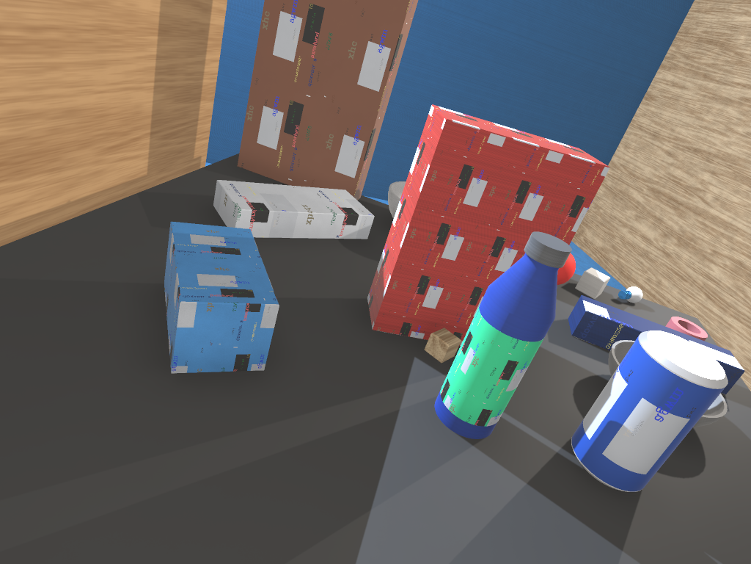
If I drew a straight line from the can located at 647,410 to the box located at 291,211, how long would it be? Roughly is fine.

Around 431 millimetres.

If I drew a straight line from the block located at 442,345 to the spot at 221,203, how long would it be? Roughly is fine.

Around 331 millimetres.

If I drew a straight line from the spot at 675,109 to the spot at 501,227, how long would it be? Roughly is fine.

Around 3813 millimetres.

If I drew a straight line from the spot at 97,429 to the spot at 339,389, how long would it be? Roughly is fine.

Around 177 millimetres.

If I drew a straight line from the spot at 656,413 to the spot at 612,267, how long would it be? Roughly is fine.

Around 3833 millimetres.

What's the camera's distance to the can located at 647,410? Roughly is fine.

374 millimetres or so.

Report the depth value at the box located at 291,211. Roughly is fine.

Roughly 616 millimetres.

